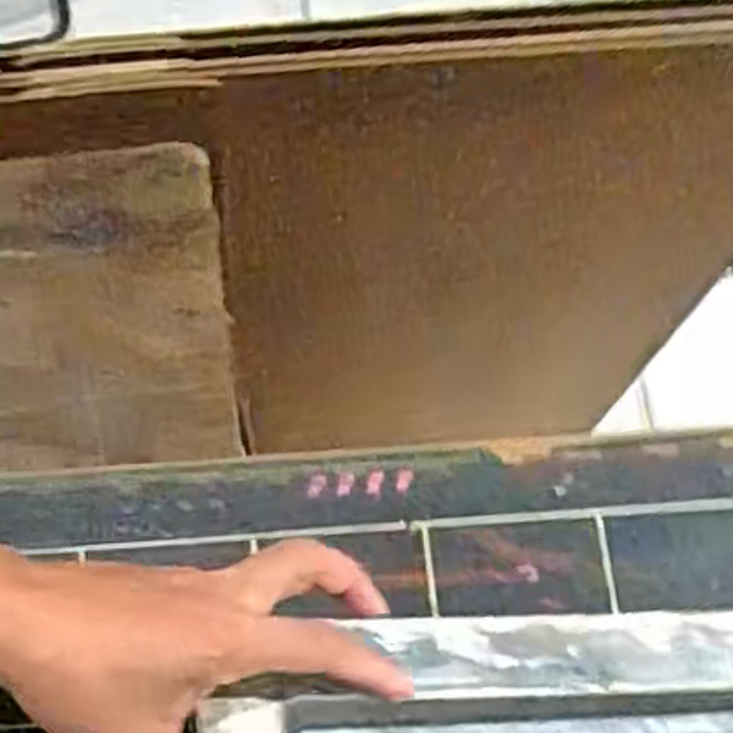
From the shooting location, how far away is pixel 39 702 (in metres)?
0.385

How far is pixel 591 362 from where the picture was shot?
1.183 m

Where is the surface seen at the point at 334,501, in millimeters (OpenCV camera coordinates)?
(-19, 80, 629)

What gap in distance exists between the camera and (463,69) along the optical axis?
0.778 metres

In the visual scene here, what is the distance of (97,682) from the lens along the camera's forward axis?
39.0 cm

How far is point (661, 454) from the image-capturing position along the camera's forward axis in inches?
26.07

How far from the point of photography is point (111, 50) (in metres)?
0.746

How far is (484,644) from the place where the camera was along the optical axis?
1.550 feet

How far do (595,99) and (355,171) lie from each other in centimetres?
17.4

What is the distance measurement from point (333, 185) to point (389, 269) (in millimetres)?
136

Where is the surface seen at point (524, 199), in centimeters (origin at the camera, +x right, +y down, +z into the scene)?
(12.2, -12.8, 92.1)

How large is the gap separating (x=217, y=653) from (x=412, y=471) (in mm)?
249

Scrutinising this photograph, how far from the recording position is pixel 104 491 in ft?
2.034

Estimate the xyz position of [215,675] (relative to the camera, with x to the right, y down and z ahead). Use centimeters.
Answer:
(-5.9, 12.1, 40.7)

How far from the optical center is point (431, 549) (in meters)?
0.623

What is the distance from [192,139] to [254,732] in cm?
46.9

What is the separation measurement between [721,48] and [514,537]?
377 mm

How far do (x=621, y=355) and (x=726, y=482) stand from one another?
1.794 feet
